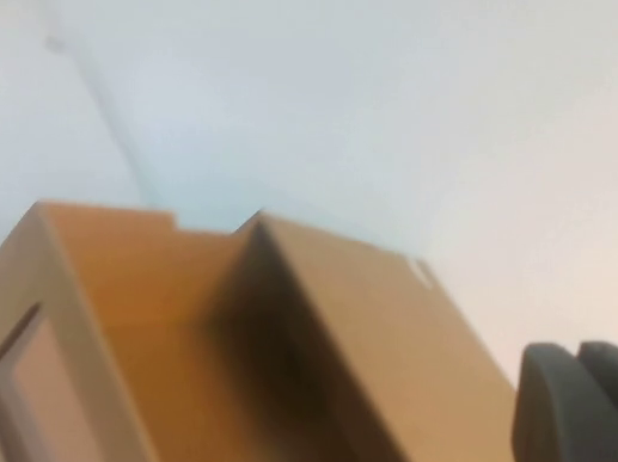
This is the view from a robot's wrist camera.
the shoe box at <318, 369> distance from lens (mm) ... 632
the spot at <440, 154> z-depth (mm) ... 753
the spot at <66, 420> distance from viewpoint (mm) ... 369
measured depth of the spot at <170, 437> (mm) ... 488
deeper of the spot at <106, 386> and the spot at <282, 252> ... spot at <282, 252>
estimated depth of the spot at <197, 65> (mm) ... 909
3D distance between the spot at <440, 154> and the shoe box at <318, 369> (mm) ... 267
